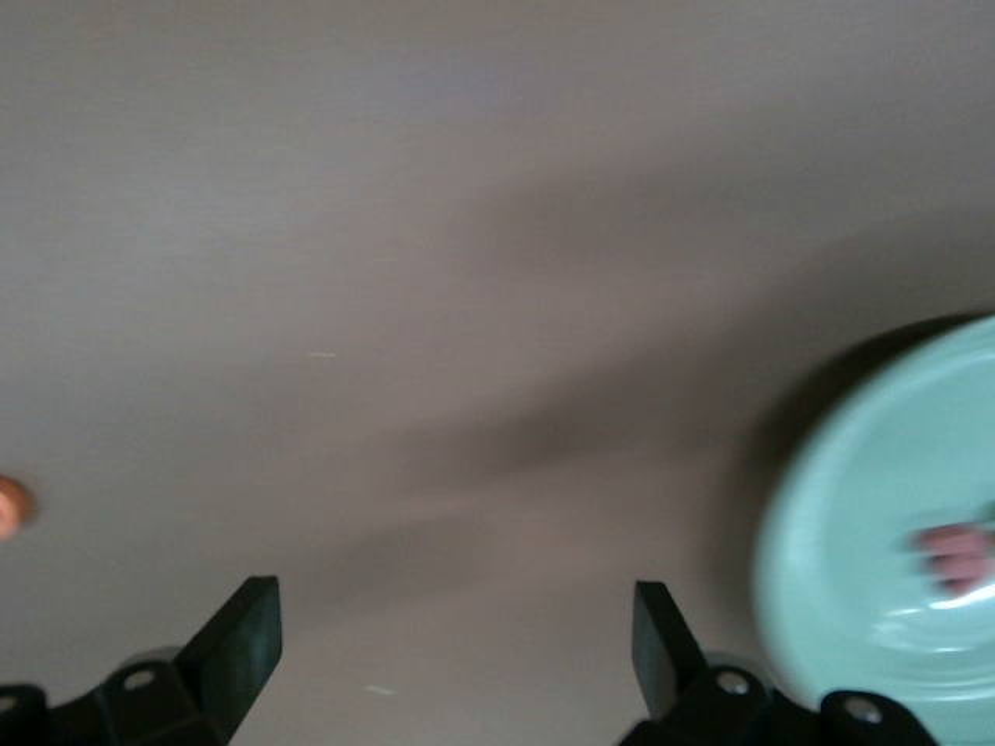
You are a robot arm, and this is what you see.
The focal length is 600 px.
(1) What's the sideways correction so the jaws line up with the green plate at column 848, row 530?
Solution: Right 154 millimetres
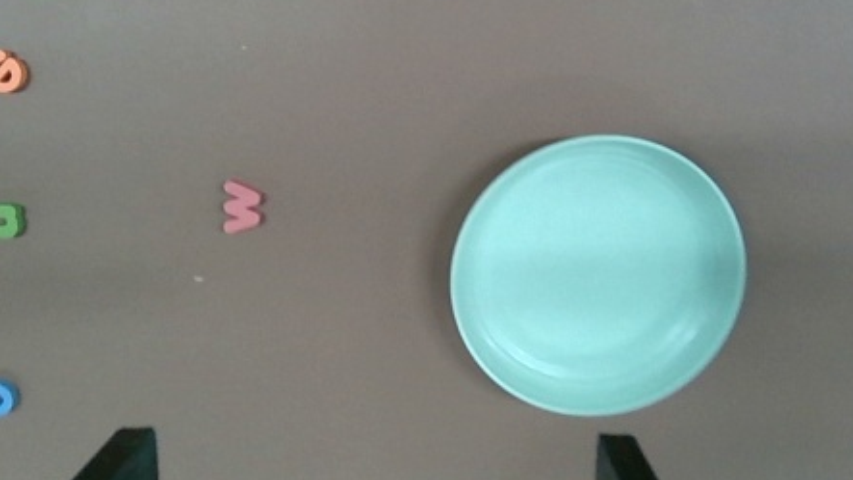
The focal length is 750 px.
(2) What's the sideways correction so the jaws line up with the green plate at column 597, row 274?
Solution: Right 129 millimetres
